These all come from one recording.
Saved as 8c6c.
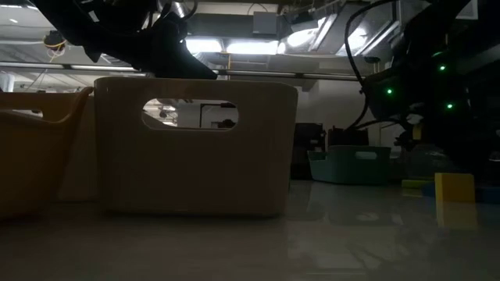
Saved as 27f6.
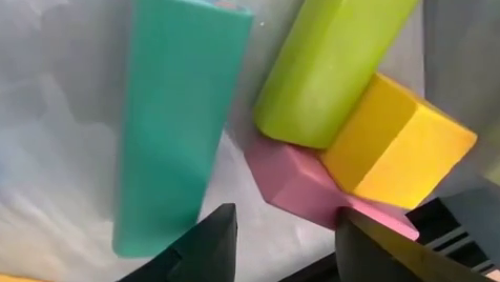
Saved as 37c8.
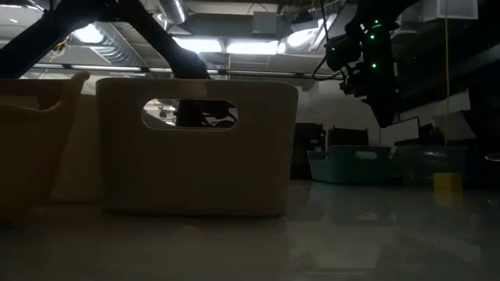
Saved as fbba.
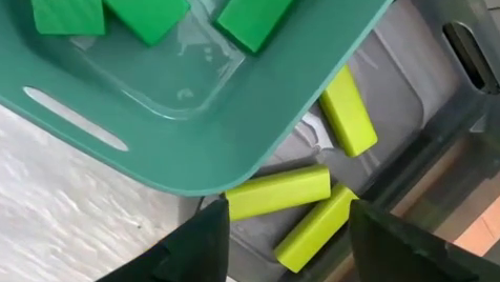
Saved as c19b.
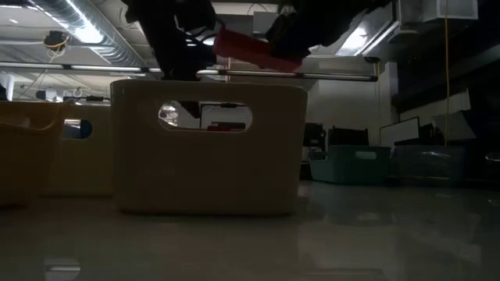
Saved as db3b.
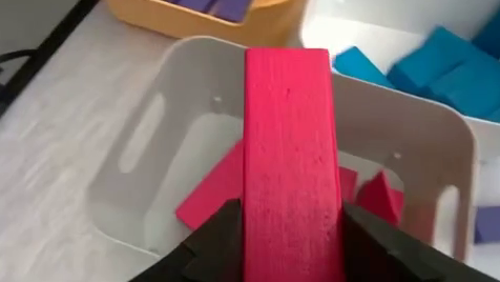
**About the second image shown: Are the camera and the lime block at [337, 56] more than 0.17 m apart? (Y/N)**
N

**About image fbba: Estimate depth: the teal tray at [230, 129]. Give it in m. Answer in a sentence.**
The camera is separated from the teal tray at [230, 129] by 0.194 m.

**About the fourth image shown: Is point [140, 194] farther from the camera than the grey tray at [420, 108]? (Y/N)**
N

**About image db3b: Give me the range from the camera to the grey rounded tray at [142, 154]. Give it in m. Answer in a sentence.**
The range from the camera to the grey rounded tray at [142, 154] is 0.222 m.

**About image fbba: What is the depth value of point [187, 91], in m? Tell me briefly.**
In camera coordinates, point [187, 91] has a depth of 0.217 m.

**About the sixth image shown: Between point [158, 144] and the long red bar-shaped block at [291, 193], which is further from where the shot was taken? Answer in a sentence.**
Of the long red bar-shaped block at [291, 193] and point [158, 144], the more distant from the viewpoint is point [158, 144].

